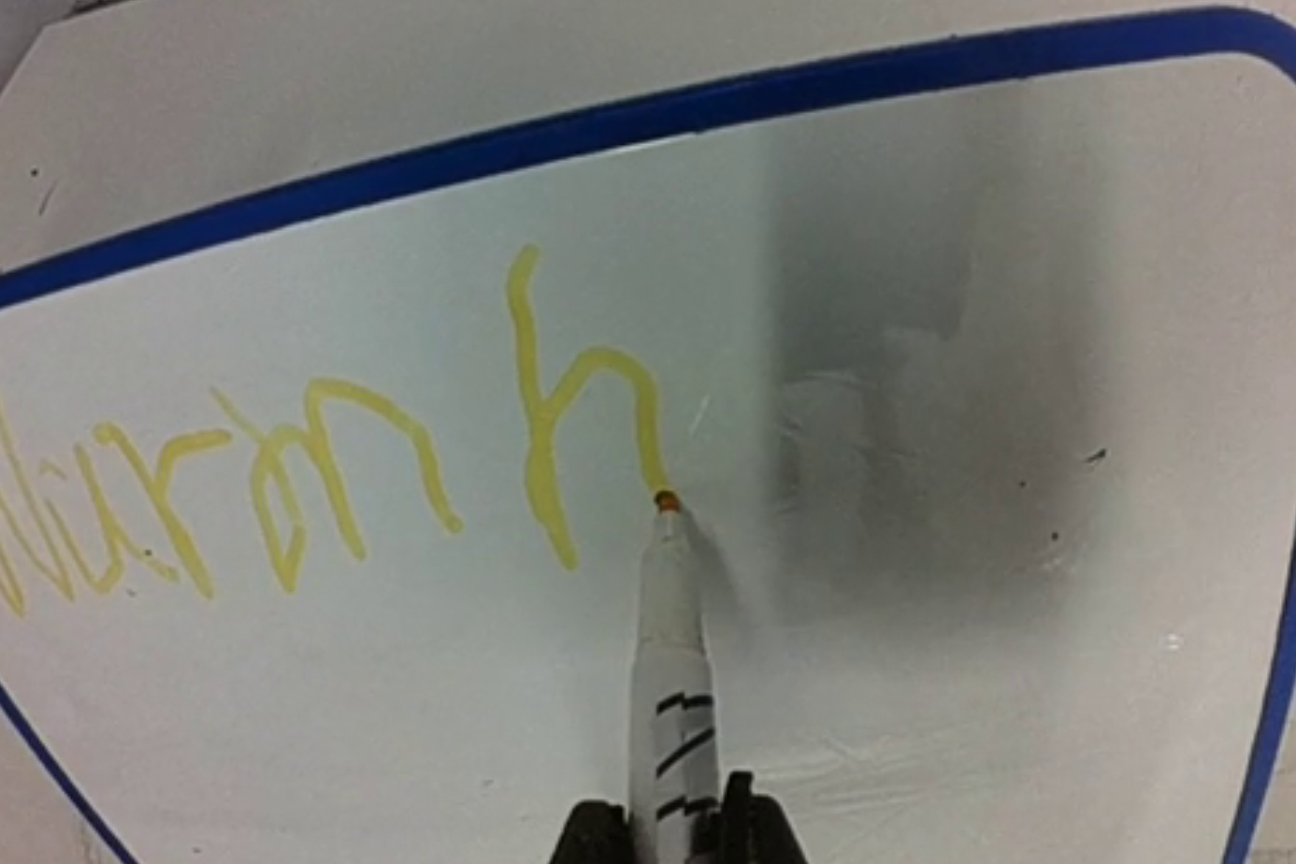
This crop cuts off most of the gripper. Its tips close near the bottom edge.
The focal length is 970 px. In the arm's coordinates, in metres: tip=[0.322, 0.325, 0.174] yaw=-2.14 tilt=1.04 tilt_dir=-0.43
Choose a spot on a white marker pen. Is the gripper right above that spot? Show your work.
White marker pen: at (669, 663)
Where the gripper would land: (805, 859)
Offset right in the image ≈ -0.005 m
Offset up in the image ≈ 0.021 m
Image right, in the arm's axes = (cos(yaw), sin(yaw)) = (cos(-2.14), sin(-2.14)) = (-0.539, -0.842)
Image up, in the arm's axes = (-sin(yaw), cos(yaw)) = (0.842, -0.539)
Move = offset right × image right + offset up × image up = -0.005 × (-0.539, -0.842) + 0.021 × (0.842, -0.539) = (0.020, -0.007) m
Goal = tip + move = (0.322, 0.325) + (0.020, -0.007) = (0.342, 0.318) m
Length of the move = √(0.020² + (-0.007)²) = 0.021 m
Lined up (within 0.02 m)? 0.021 ≥ 0.02, so no
